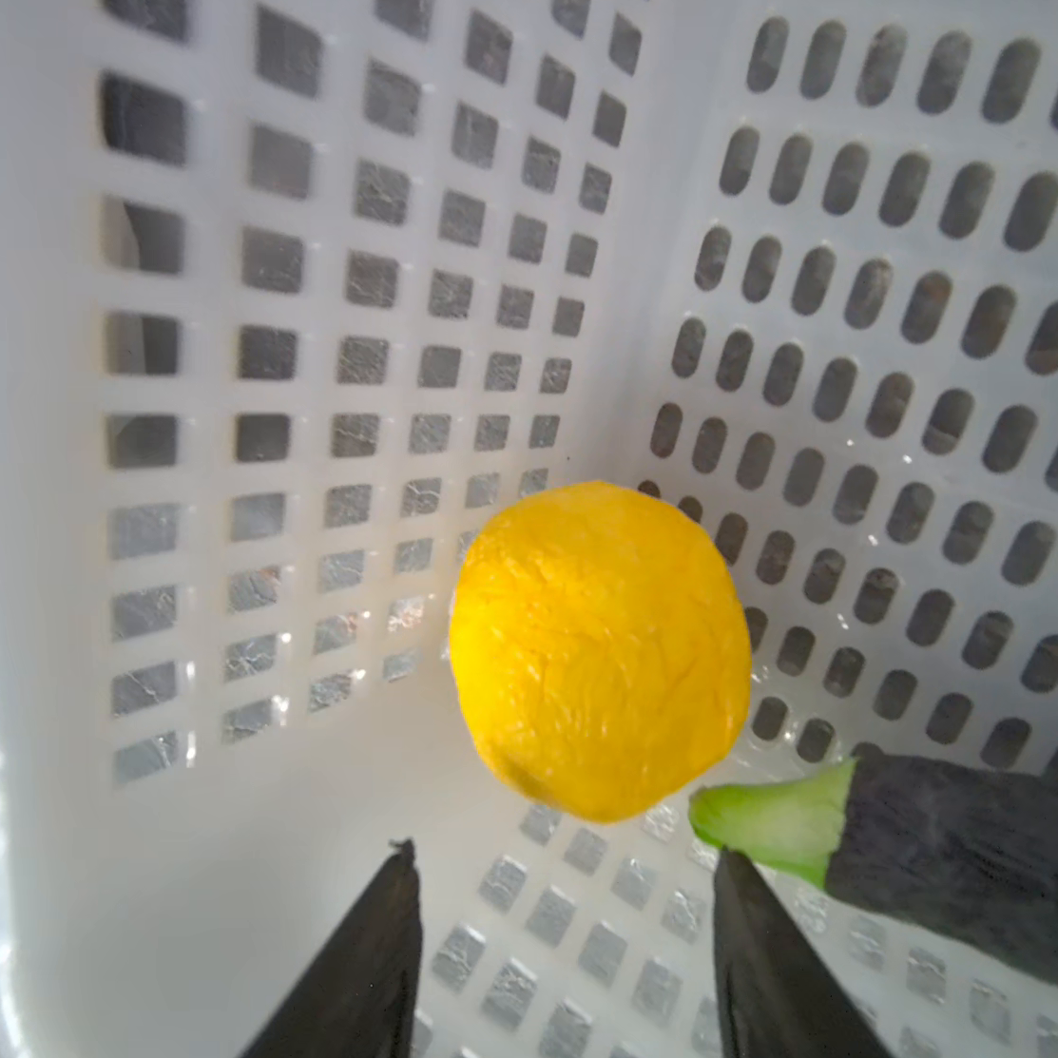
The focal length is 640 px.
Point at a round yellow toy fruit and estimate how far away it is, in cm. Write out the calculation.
Location: (601, 644)
Edges: (457, 687), (743, 615)
Span in the image = sqrt((743 - 457)^2 + (687 - 615)^2) = 295 px
Physical span: about 4.8 cm
Depth = focal length * physical span / span in the image = 640 * 4.8 / 295 = 10.4 cm
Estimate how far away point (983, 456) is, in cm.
11.4
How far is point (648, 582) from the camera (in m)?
0.101
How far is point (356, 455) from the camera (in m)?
0.098
